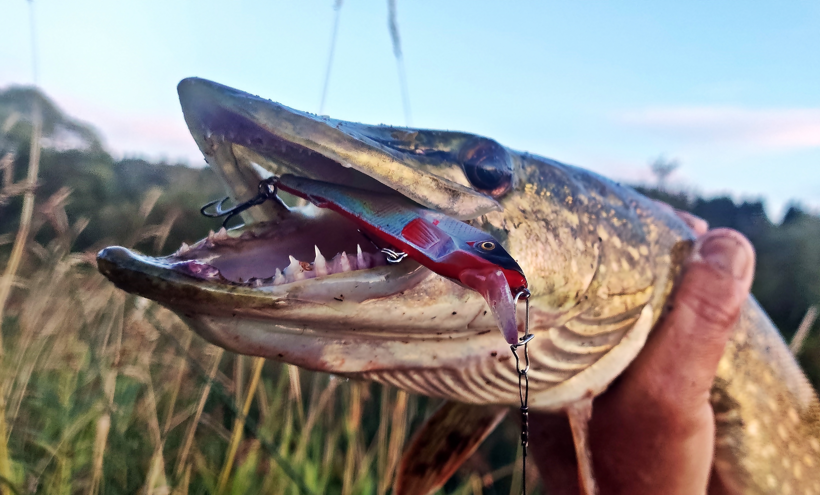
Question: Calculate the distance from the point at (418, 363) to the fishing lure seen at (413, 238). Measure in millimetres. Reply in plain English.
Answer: The segment joining the point at (418, 363) and the fishing lure seen at (413, 238) has a length of 63 millimetres.

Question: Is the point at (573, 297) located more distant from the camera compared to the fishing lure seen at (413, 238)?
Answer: yep

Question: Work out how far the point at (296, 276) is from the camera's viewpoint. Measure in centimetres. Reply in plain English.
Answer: The camera sees the point at (296, 276) at a depth of 17.4 centimetres.

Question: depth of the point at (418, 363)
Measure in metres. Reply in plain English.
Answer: The depth of the point at (418, 363) is 0.208 metres.

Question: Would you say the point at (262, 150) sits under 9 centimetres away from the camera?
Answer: nope

